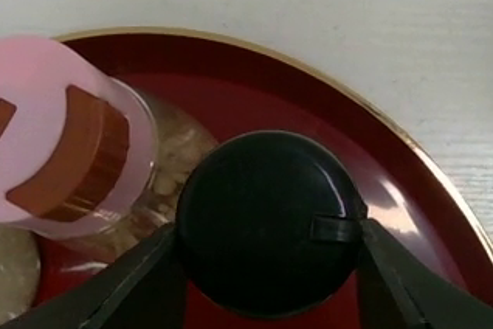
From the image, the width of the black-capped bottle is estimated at 4.0 cm.
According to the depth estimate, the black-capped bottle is 13.1 cm from the camera.
